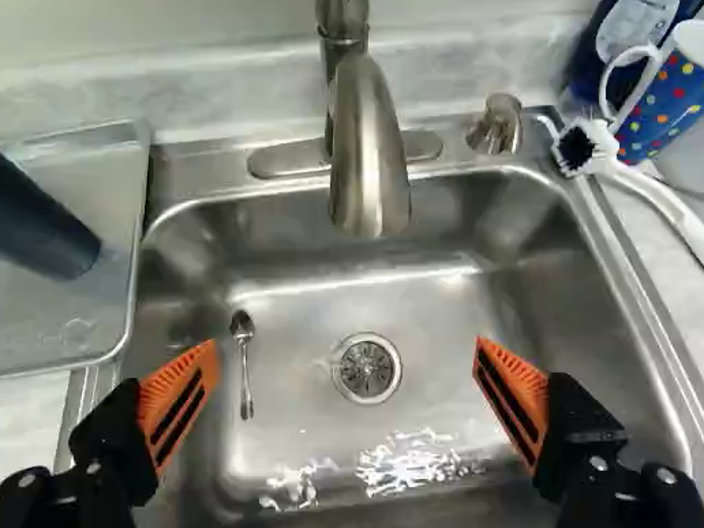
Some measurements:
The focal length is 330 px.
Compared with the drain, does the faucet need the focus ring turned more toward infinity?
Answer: No.
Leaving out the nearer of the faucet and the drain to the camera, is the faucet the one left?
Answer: No.
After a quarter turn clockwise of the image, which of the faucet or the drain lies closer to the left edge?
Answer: The drain.
